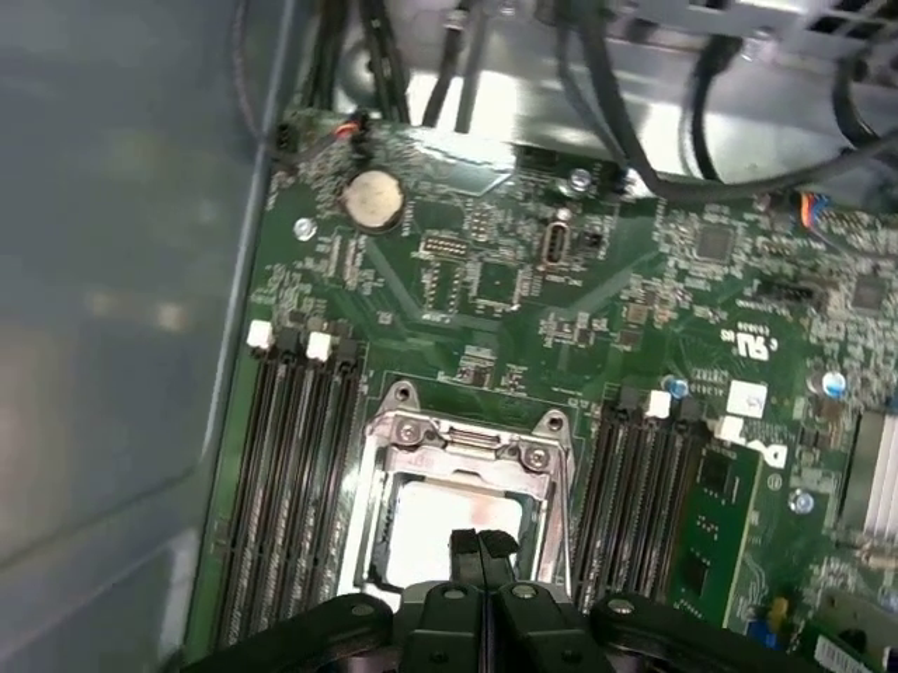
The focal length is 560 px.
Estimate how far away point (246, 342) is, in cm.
20.2
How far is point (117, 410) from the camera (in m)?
0.141
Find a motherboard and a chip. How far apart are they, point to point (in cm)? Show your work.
Motherboard: pixel (643, 386), depth ≈ 20.0 cm
Chip: pixel (716, 239), depth ≈ 19.9 cm
Difference across the image ≈ 5.9 cm
Depth difference = 20.0 - 19.9 = 0.1 cm
Distance = √(difference across the image² + depth difference²) = √(5.9² + 0.1²) = 5.9 cm
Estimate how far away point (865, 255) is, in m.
0.198
